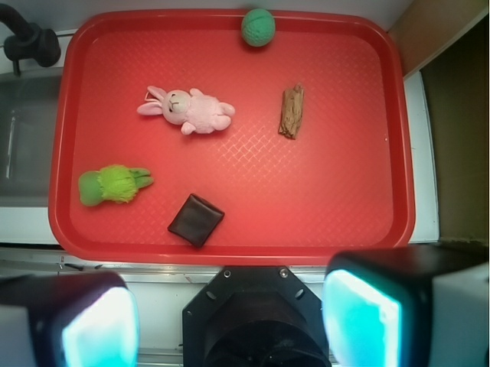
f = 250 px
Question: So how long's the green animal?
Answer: It's 7.7 cm long.

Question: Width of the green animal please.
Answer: That'd be about 3.9 cm.

